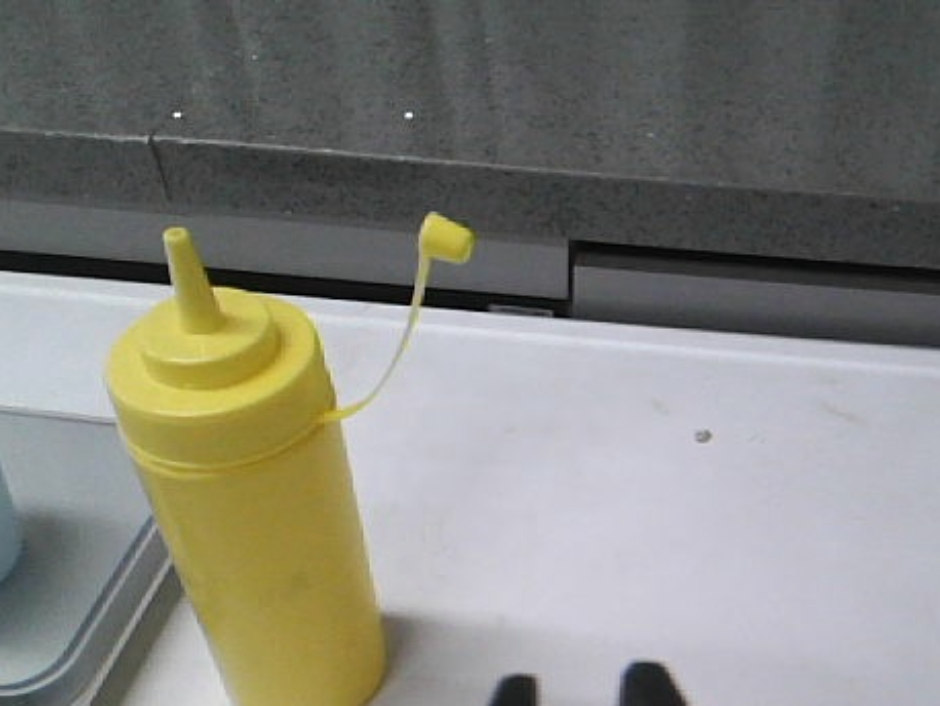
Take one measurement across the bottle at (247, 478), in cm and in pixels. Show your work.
True size ≈ 5.7 cm
Endpoints: (151, 507), (342, 450)
Size in pixels = √((342 − 151)² + (507 − 450)²) = 199 px
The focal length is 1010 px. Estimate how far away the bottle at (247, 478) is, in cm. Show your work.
Distance from the camera = focal length × true size ÷ size in pixels = 1010 × 5.7 ÷ 199 = 28.9 cm
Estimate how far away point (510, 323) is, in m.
0.578
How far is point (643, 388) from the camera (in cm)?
53.8
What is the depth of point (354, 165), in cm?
53.0
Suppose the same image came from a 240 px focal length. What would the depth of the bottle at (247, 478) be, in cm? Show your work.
Distance from the camera = focal length × true size ÷ size in pixels = 240 × 5.7 ÷ 199 = 6.9 cm
